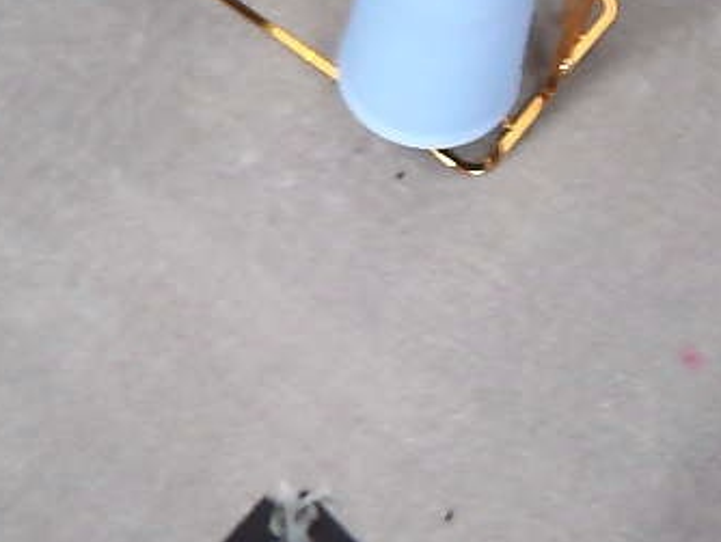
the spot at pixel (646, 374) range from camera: 44.9 centimeters
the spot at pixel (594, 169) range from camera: 48.6 centimeters
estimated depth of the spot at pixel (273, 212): 46.7 centimeters
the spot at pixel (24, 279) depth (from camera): 44.6 centimeters
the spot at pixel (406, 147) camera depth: 48.5 centimeters
